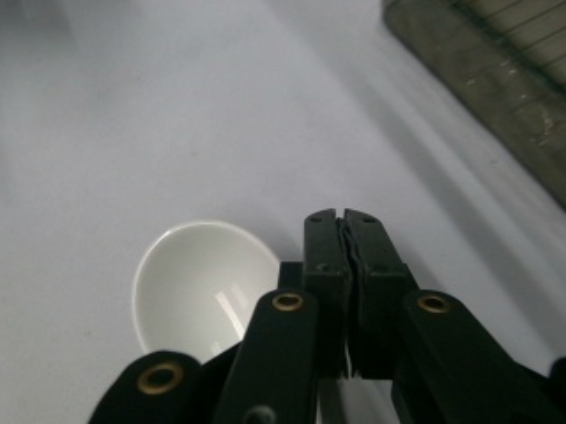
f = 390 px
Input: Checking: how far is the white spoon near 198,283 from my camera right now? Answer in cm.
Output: 10
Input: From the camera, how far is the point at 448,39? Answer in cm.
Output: 12
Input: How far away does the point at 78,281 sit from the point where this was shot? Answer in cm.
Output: 13
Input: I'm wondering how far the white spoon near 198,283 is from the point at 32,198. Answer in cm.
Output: 9
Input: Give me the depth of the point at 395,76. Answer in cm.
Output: 14
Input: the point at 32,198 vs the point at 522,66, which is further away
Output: point at 32,198
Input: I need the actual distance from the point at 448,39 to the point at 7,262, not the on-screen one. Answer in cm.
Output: 17
